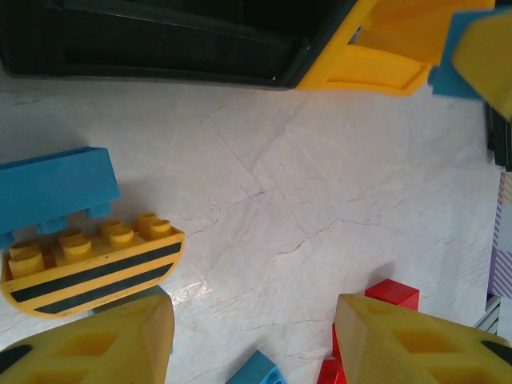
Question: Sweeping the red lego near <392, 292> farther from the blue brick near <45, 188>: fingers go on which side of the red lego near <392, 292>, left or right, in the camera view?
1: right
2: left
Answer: 2

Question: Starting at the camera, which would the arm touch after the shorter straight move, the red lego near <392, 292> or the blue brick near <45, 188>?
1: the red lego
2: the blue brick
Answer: 2

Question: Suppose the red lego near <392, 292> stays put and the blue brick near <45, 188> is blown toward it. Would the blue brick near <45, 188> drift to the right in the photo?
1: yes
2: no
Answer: 1

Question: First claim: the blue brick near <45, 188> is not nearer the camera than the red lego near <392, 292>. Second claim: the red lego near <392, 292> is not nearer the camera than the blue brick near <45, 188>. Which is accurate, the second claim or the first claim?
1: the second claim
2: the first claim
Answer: 1

